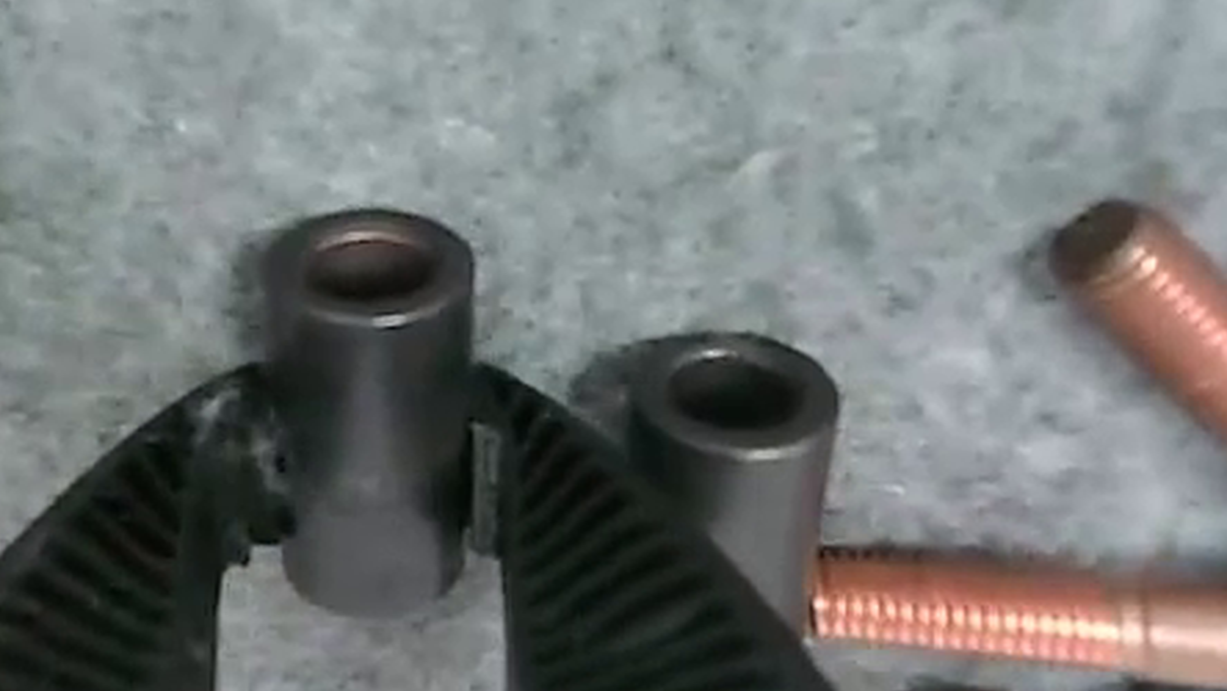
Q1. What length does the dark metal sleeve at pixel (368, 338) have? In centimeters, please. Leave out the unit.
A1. 3.7

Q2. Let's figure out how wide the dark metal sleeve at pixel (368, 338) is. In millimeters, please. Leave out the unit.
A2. 16

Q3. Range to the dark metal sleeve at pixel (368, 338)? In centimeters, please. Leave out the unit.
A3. 9.6

